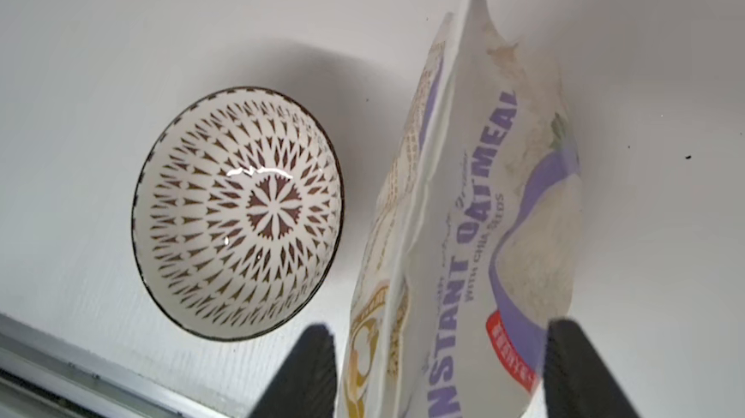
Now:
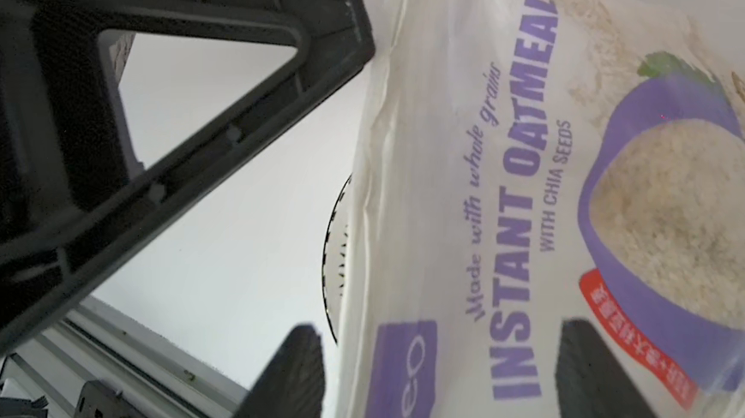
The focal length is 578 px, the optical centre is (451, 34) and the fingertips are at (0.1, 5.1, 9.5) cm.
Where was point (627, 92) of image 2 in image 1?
[538, 162]
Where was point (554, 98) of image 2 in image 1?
[495, 174]
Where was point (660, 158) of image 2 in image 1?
[546, 214]
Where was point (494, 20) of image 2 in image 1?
[477, 116]
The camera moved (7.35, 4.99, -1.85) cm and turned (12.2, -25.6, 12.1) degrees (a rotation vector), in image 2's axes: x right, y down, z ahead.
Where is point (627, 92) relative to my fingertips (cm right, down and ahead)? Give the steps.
In image 1: (538, 162)
Lens distortion: small
With the camera's turn undone = (538, 162) rotated by (-12.2, 25.6, -12.1) degrees = (915, 284)
Shift in x = 915 - 627 = 288 px
Pixels from centre = 915 - 451 = 464 px
Depth = (focal length * move right - pixels from centre * move ahead) / shift = (578 * 7.35 - 464 * (-1.85)) / 288 = (4248.3 - (-858.4)) / 288 = 5106.7 / 288 = 17.7 cm
Right of the camera = (x - centre x) * depth / focal length = (627 - 451) * 17.7 / 578 = 5.4 cm
Down from the camera = (y - centre y) * depth / focal length = (92 - 34) * 17.7 / 578 = 1.8 cm
From the fingertips = (right, down, depth) - fingertips = (5.4, 1.8, 17.7) - (0.1, 5.1, 9.5) = (5.3, -3.3, 8.2) cm
Would closing now pinch that exact spot? no
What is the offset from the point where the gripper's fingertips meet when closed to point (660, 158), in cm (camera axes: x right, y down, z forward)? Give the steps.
In image 1: (546, 214)
Lens distortion: small
With the camera's turn undone = (546, 214) rotated by (-12.2, 25.6, -12.1) degrees = (954, 359)
Shift in x = 954 - 660 = 294 px
Pixels from centre = 954 - 451 = 503 px
Depth = (focal length * move right - pixels from centre * move ahead) / shift = (578 * 7.35 - 503 * (-1.85)) / 294 = (4248.3 - (-930.55)) / 294 = 5178.85 / 294 = 17.6 cm
Right of the camera ≈ 6.4 cm
Down from the camera ≈ 3.5 cm
From the fingertips = (right, down, depth) - fingertips = (6.4, 3.5, 17.6) - (0.1, 5.1, 9.5) = (6.3, -1.6, 8.1) cm
Would closing now pinch that exact spot? no
